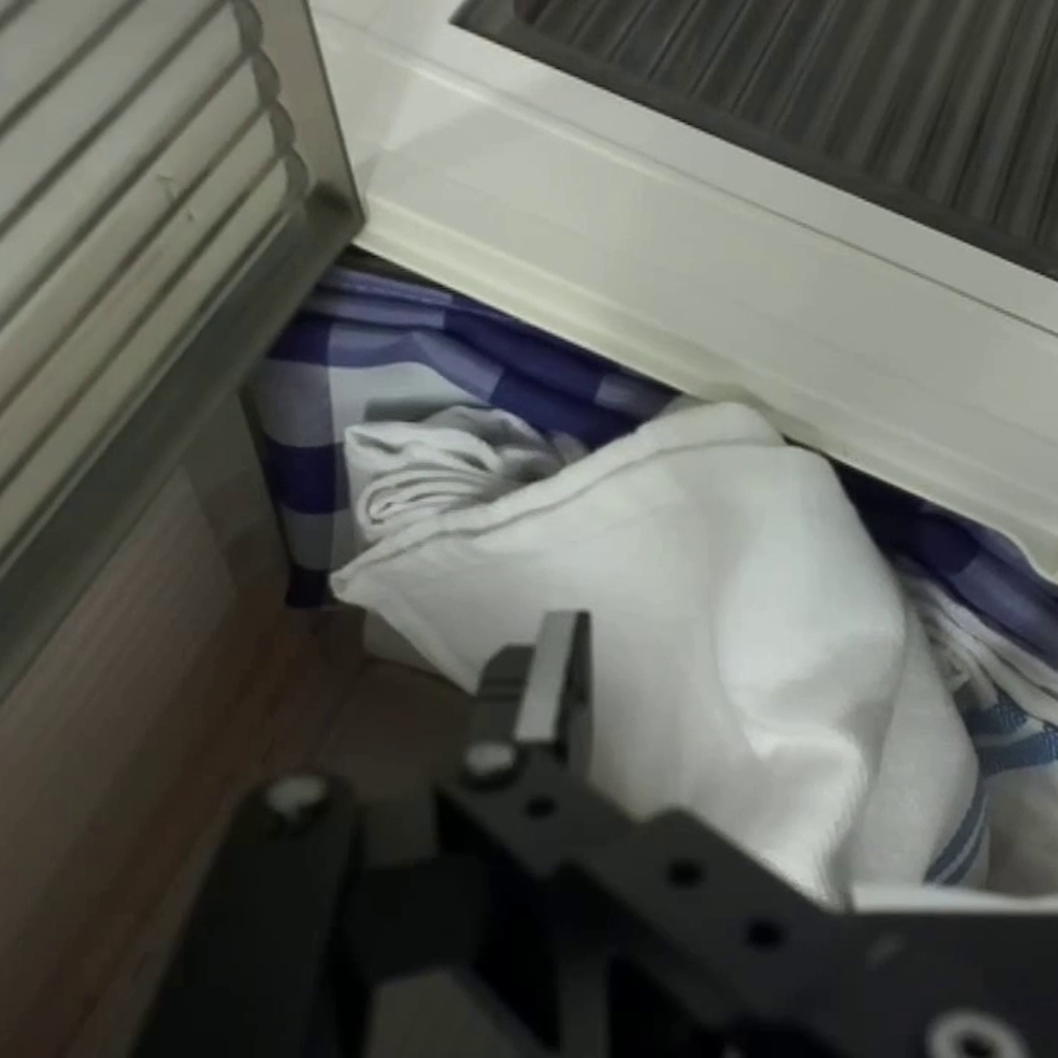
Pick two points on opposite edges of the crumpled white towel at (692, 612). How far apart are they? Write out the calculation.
Actual span: about 17.0 cm
Endpoints: (423, 424), (973, 809)
Span in the image = sqrt((973 - 423)^2 + (809 - 424)^2) = 671 px
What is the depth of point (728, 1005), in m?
0.080
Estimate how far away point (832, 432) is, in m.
0.244
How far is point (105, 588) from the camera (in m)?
0.304
